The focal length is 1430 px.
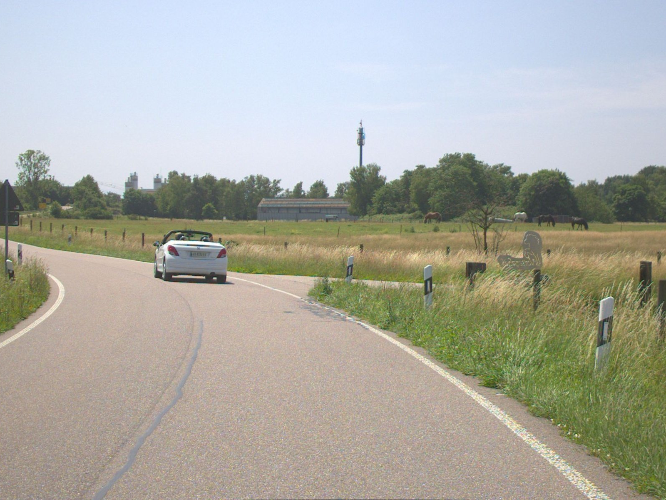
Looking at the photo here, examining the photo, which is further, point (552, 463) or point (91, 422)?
point (91, 422)

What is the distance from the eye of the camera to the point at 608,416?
36.7 feet

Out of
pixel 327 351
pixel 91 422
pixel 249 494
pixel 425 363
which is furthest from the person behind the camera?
pixel 327 351

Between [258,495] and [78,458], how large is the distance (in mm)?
2149

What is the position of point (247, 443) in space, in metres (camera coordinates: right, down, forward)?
(-0.65, 1.46, 10.85)

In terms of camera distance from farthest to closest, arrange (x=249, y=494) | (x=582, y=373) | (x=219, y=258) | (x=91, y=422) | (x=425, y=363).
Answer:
(x=219, y=258), (x=425, y=363), (x=582, y=373), (x=91, y=422), (x=249, y=494)

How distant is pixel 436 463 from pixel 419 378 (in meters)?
6.38

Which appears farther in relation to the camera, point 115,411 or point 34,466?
point 115,411

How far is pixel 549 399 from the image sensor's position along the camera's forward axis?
12600 mm

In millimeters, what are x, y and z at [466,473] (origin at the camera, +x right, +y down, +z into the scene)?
(886, 1472, 9448)

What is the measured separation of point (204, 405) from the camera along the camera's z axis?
13.2m

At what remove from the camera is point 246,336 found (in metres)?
21.9

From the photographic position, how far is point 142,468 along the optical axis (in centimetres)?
975

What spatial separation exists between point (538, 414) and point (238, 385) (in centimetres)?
376

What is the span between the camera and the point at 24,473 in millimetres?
9675

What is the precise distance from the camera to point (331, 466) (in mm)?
9821

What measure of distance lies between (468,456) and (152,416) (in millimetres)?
3291

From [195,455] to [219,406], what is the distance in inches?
113

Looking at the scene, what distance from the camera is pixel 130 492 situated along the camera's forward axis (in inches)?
345

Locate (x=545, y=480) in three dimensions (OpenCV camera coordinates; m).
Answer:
(1.38, 1.49, 9.27)

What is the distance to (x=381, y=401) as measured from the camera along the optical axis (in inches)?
543

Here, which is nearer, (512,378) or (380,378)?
(512,378)

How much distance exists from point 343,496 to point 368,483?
0.63 m
